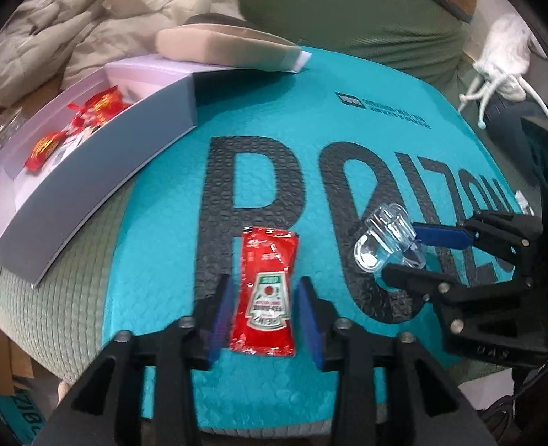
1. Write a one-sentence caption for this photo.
Black robot grippers work over a teal surface with large dark letters, near a small red packet and an open box.
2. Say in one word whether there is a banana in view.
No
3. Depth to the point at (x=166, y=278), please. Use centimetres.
Roughly 12.1 centimetres
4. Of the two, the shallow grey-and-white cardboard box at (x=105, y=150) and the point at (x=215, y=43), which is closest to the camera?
The shallow grey-and-white cardboard box
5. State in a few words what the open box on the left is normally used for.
Holding or storing items
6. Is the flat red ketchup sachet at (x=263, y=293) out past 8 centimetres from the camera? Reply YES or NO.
YES
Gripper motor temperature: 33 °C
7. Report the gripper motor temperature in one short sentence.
The gripper motor temperature is 33 °C.
